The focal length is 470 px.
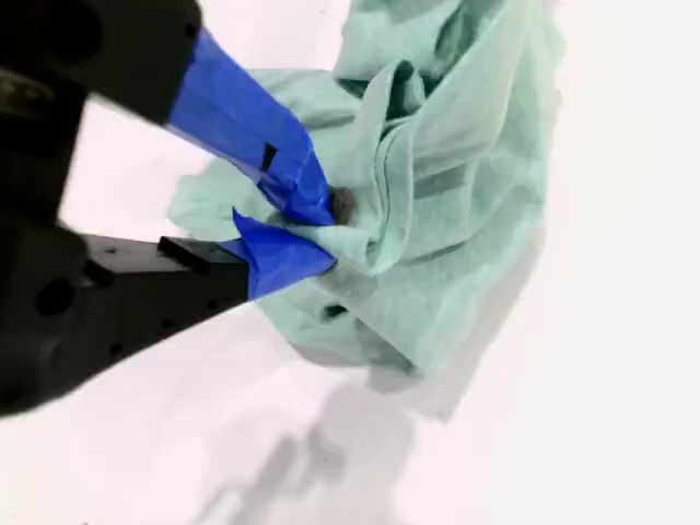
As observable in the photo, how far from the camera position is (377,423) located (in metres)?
0.19

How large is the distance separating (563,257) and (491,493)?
0.316 ft

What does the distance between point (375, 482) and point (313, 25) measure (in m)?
0.27

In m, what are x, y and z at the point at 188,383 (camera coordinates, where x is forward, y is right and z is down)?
(0.245, -0.095, 0.074)

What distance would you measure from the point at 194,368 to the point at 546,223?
0.620 feet

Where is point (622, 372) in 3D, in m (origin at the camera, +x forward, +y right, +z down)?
(0.160, 0.083, 0.044)

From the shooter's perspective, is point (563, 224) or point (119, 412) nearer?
point (563, 224)

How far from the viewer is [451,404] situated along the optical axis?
0.601 ft

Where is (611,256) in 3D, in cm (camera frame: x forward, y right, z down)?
(17.2, 8.6, 0.1)

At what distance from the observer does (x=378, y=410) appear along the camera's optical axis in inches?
7.71

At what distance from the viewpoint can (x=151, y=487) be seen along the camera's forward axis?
23.6 centimetres

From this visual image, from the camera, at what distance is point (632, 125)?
0.597 feet

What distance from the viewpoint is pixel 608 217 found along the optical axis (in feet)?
0.58

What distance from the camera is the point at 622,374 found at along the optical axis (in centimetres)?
16.0

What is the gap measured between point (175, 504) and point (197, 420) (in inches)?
1.60

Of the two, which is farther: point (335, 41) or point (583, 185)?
point (335, 41)

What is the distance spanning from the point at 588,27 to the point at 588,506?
19.9 cm

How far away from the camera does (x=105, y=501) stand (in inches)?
9.67

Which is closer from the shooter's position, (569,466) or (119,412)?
(569,466)

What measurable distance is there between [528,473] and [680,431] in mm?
50

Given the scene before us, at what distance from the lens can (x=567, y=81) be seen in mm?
199
